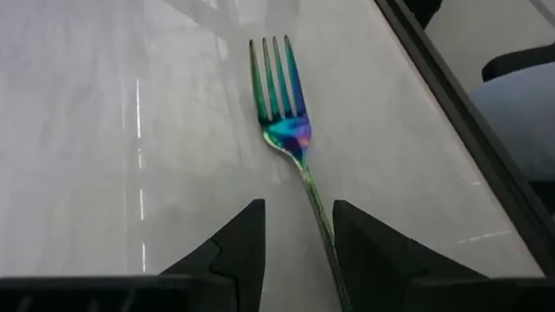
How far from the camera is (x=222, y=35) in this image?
0.517 ft

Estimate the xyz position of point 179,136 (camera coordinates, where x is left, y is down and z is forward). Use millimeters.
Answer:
(41, -8, 128)

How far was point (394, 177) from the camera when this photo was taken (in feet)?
0.427

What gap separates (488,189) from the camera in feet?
0.432

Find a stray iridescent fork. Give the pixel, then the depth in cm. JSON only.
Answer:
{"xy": [285, 117], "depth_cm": 13.2}

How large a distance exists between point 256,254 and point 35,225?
3.30 inches

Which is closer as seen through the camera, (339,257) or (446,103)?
(339,257)

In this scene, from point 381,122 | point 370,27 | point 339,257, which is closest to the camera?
point 339,257

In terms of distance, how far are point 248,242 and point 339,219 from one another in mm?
36

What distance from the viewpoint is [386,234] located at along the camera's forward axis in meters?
0.078

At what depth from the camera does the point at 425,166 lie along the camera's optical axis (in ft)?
0.441

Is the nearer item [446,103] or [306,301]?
[306,301]

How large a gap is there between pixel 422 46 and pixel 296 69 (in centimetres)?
7.3

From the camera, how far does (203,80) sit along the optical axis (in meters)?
0.143

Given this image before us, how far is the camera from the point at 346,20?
0.173 metres

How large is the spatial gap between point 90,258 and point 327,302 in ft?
0.270

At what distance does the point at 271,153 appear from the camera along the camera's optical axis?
5.09 inches

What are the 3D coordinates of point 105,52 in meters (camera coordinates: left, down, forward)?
(0.081, -0.049, 0.144)
